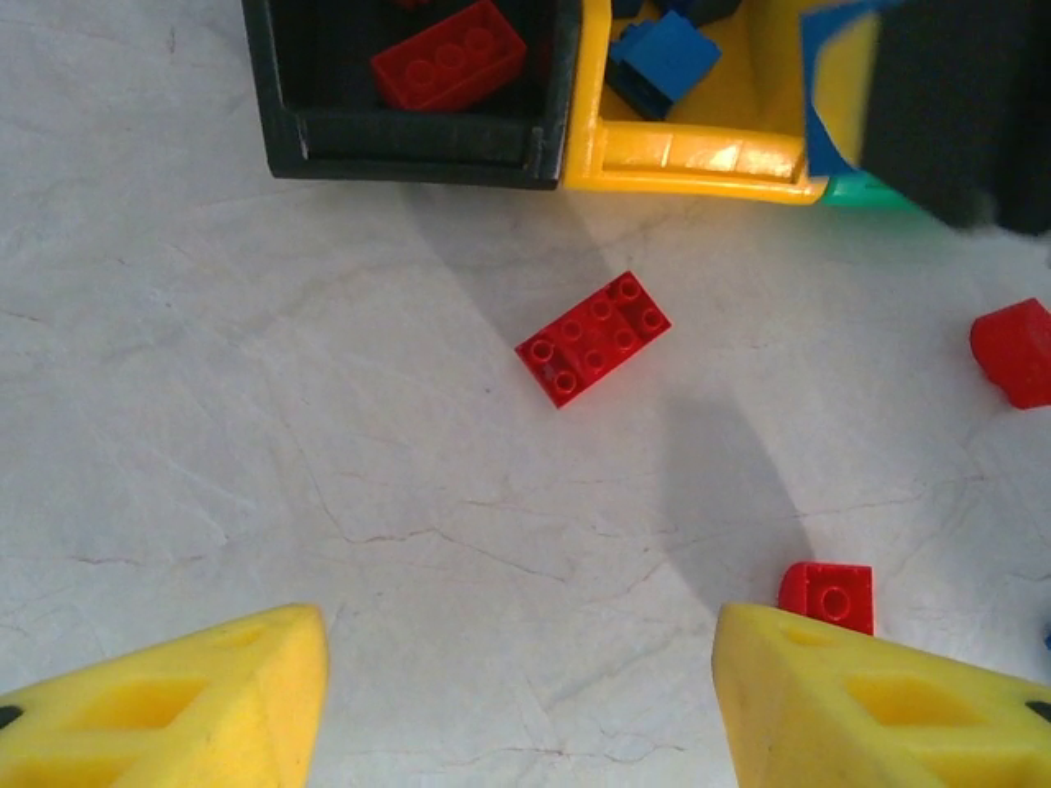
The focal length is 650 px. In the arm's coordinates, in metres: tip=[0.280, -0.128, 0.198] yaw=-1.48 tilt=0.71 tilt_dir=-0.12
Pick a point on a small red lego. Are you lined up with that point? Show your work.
Small red lego: pixel (826, 595)
Going straight down, the gripper lands at: (444, 584)
Gap right in the picture ≈ 0.157 m
Gap up in the picture ≈ -0.007 m
Picture right, in the arm's axes = (cos(yaw), sin(yaw)) = (cos(-1.48), sin(-1.48)) = (0.091, -0.996)
Picture up, in the arm's axes = (-sin(yaw), cos(yaw)) = (0.996, 0.091)
Move = gap right × picture right + gap up × picture up = 0.157 × (0.091, -0.996) + (-0.007) × (0.996, 0.091) = (0.007, -0.157) m
Goal = tip + move = (0.280, -0.128) + (0.007, -0.157) = (0.287, -0.285) m
Length of the move = √(0.007² + (-0.157)²) = 0.157 m
Lined up (within 0.02 m)? 0.157 ≥ 0.02, so no
